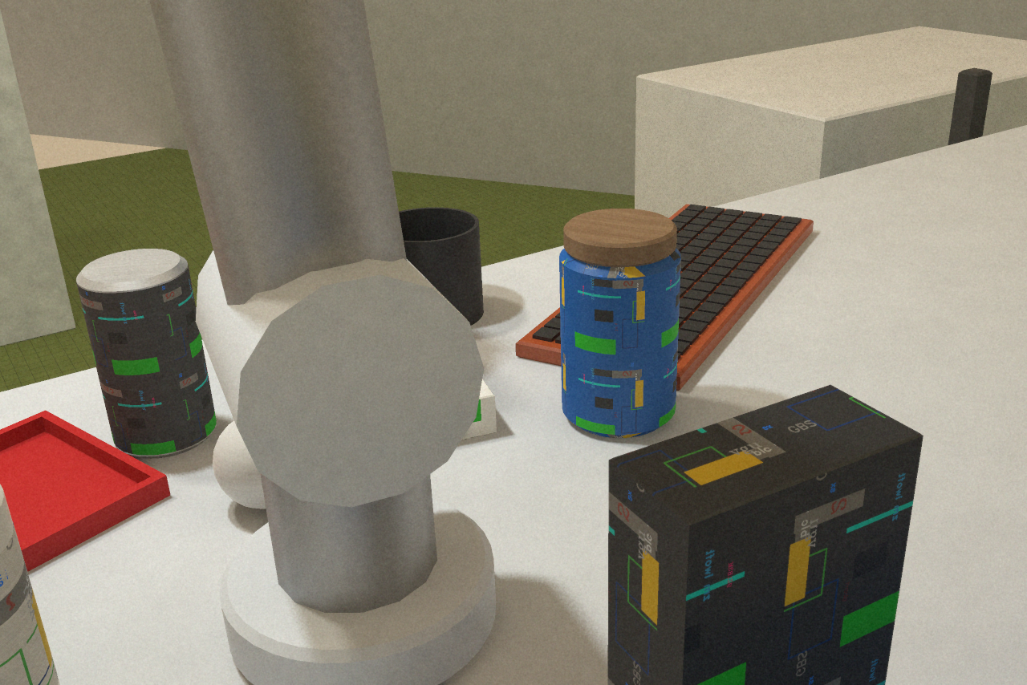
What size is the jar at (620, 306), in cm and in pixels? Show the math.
True span ~ 14.5 cm
Endpoints: (620, 208), (620, 437)
Apparent span = 437 - 208 = 229 px
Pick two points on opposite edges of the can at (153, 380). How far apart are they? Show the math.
True span ~ 13.3 cm
Endpoints: (127, 250), (168, 455)
Apparent span = sqrt((168 - 127)**2 + (455 - 250)**2) = 209 px
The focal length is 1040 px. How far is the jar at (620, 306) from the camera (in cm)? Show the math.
Depth = focal length * true span / apparent span = 1040 * 14.5 / 229 = 65.9 cm
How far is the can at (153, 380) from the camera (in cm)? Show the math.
Depth = focal length * true span / apparent span = 1040 * 13.3 / 209 = 66.2 cm
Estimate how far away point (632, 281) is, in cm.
62.0
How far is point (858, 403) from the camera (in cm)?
35.6
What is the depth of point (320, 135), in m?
0.38
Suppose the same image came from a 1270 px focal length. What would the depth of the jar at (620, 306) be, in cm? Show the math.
Depth = focal length * true span / apparent span = 1270 * 14.5 / 229 = 80.4 cm
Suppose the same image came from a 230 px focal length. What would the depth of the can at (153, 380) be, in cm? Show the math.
Depth = focal length * true span / apparent span = 230 * 13.3 / 209 = 14.6 cm
